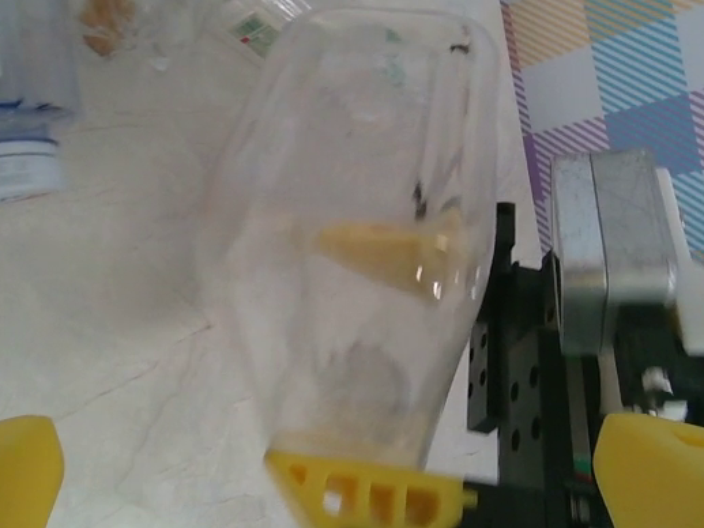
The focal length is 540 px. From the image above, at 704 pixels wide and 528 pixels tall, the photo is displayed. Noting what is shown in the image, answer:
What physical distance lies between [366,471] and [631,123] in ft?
2.034

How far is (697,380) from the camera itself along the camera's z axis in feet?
0.401

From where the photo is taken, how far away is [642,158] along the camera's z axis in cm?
13.3

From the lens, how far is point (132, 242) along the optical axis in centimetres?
25.5

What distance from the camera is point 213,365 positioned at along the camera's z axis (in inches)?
11.18

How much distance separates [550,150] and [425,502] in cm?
62.9

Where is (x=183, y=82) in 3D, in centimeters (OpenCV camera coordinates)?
(-9.3, -10.0, 28.6)

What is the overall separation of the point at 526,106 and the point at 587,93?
0.076 m

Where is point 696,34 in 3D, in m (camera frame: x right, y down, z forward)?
(0.374, -0.250, 0.587)

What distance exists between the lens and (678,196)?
2.033ft

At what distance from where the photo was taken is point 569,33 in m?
0.663

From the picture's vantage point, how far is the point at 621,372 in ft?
0.429

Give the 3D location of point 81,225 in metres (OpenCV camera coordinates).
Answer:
(-0.124, -0.018, 0.237)

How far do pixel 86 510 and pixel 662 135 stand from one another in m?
0.662

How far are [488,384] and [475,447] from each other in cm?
30.1

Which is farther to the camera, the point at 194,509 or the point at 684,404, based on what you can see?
the point at 194,509

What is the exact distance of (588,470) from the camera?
157 millimetres

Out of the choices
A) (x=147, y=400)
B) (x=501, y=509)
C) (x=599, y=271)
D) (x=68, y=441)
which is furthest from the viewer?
(x=147, y=400)

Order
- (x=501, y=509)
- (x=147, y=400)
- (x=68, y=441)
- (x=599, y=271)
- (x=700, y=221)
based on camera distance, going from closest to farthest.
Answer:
(x=599, y=271)
(x=501, y=509)
(x=68, y=441)
(x=147, y=400)
(x=700, y=221)

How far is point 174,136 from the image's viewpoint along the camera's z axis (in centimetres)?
27.9

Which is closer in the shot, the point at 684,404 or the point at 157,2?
the point at 684,404

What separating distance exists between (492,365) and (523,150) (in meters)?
0.492

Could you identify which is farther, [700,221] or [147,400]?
[700,221]
